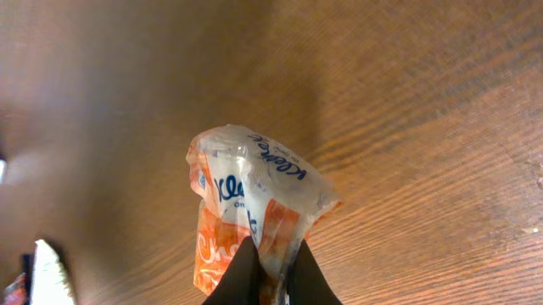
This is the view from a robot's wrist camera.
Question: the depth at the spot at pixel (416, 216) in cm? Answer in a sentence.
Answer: From the viewpoint of this photo, the spot at pixel (416, 216) is 14.7 centimeters away.

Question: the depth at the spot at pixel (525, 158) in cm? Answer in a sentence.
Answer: From the viewpoint of this photo, the spot at pixel (525, 158) is 12.0 centimeters away.

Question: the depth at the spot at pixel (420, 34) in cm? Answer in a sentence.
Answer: From the viewpoint of this photo, the spot at pixel (420, 34) is 13.0 centimeters away.

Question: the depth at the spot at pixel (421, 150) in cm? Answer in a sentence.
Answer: From the viewpoint of this photo, the spot at pixel (421, 150) is 13.9 centimeters away.

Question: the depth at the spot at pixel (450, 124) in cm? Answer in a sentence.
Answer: From the viewpoint of this photo, the spot at pixel (450, 124) is 13.1 centimeters away.

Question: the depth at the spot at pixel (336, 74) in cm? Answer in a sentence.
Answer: From the viewpoint of this photo, the spot at pixel (336, 74) is 15.3 centimeters away.

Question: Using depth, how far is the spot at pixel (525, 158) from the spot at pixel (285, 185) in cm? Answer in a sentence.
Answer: distance from the spot at pixel (525, 158) to the spot at pixel (285, 185) is roughly 11.5 centimeters

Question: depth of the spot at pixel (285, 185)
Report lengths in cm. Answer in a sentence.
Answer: In camera coordinates, the spot at pixel (285, 185) has a depth of 7.9 centimeters.

